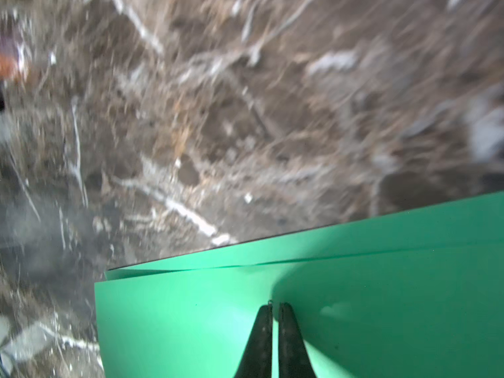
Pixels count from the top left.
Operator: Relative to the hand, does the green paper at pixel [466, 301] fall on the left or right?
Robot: right
